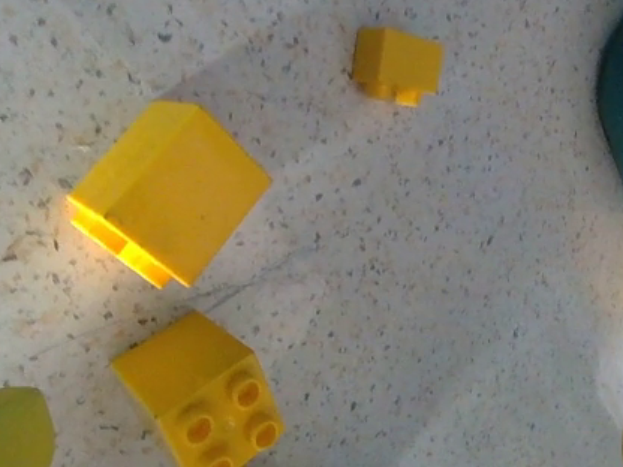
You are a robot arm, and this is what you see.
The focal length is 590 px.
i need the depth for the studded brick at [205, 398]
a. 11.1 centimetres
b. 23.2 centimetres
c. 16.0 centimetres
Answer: c
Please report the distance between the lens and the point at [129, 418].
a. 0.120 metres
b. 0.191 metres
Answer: b
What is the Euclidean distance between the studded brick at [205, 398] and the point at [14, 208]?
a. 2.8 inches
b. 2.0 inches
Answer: a
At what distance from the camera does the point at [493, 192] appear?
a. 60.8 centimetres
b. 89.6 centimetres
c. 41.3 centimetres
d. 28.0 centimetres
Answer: d
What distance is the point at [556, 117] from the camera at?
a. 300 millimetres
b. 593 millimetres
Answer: a
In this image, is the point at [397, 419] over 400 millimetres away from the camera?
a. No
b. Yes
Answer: a
